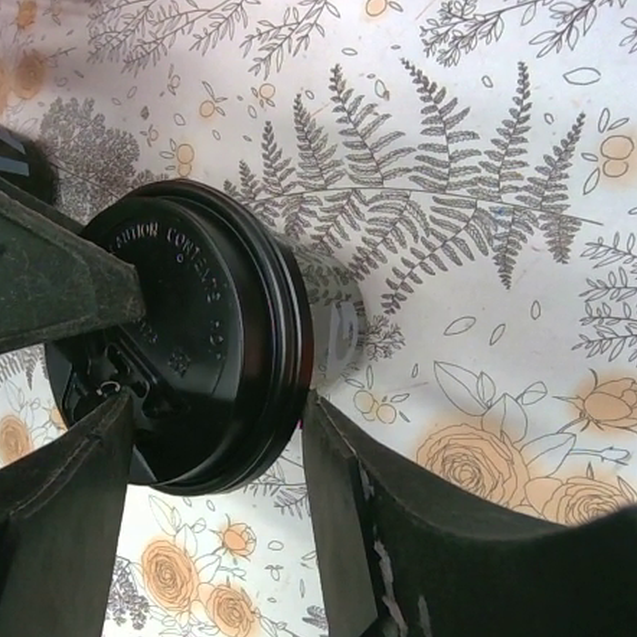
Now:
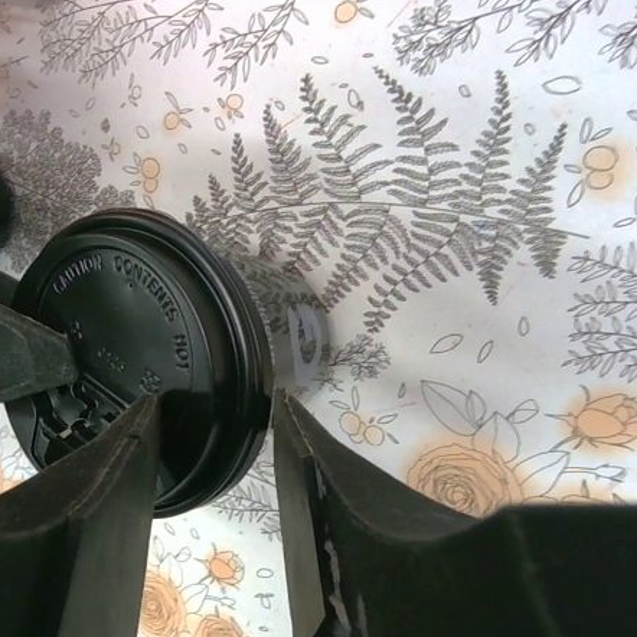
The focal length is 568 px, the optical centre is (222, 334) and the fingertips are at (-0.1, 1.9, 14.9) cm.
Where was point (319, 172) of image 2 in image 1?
[344, 158]
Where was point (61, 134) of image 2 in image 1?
[103, 121]
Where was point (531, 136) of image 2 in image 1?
[550, 125]
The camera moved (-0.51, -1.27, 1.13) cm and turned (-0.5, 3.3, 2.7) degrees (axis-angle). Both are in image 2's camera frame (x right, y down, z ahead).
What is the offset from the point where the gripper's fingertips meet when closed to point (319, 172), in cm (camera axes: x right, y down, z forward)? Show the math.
In image 1: (344, 158)
Lens distortion: small
With the camera's turn undone = (344, 158) rotated by (0.5, -3.3, -2.7) degrees = (302, 150)
Shift in y = 150 - 172 = -22 px
Pixels from centre = 150 - 334 = -184 px
Depth = (focal length * move down - pixels from centre * move ahead) / shift = (568 * (-1.27) - (-184) * 1.13) / (-22) = (-721.36 - (-207.92)) / (-22) = -513.44 / (-22) = 23.3 cm
Right of the camera = (x - centre x) * depth / focal length = (319 - 222) * 23.3 / 568 = 4.0 cm
Down from the camera = (y - centre y) * depth / focal length = (172 - 334) * 23.3 / 568 = -6.6 cm
From the fingertips = (right, down, depth) - fingertips = (4.0, -6.6, 23.3) - (-0.1, 1.9, 14.9) = (4.1, -8.5, 8.4) cm
Between the fingers? no
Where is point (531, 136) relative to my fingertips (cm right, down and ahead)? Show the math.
In image 1: (550, 125)
Lens distortion: small
With the camera's turn undone = (550, 125) rotated by (0.5, -3.3, -2.7) degrees = (499, 112)
Shift in x = 499 - 531 = -32 px
Pixels from centre = 499 - 222 = 277 px
Depth = (focal length * move right - pixels from centre * move ahead) / shift = (568 * (-0.51) - 277 * 1.13) / (-32) = (-289.68 - 313.01) / (-32) = -602.69 / (-32) = 18.8 cm
Right of the camera ~ 10.3 cm
Down from the camera ~ -6.7 cm
From the fingertips = (right, down, depth) - fingertips = (10.3, -6.7, 18.8) - (-0.1, 1.9, 14.9) = (10.4, -8.6, 3.9) cm
Between the fingers? no
